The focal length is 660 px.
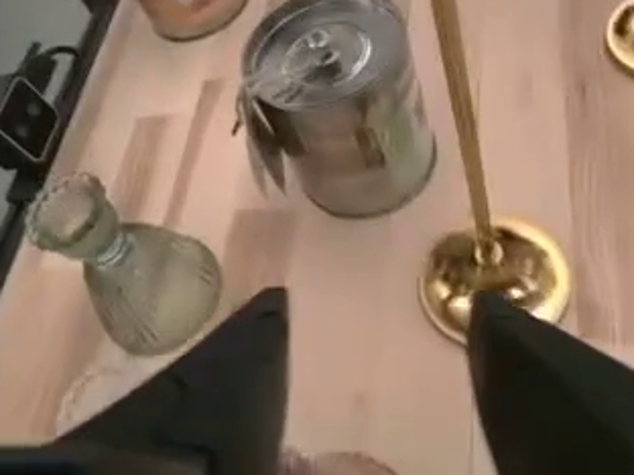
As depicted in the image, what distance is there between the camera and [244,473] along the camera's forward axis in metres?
0.075

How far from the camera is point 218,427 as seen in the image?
6.4 cm

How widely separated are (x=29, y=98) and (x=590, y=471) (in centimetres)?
41.8

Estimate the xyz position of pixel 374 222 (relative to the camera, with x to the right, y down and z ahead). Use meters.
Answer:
(0.030, -0.008, 0.339)

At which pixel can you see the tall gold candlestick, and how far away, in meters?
(498, 277), 0.298 meters

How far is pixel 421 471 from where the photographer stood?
27.4 cm

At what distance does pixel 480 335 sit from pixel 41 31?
2.265 meters

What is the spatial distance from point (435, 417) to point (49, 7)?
2.227m

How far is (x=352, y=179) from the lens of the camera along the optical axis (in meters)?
0.313

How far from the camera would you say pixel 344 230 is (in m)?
0.342

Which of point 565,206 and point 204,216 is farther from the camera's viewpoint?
point 204,216

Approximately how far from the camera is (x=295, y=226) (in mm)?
353

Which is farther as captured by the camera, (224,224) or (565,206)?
(224,224)

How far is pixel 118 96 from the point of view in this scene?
0.447 m

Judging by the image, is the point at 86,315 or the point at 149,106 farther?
the point at 149,106

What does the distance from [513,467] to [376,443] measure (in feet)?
0.673

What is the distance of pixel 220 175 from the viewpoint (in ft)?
1.263

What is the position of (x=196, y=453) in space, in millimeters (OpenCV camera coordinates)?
(-11, 19, 59)
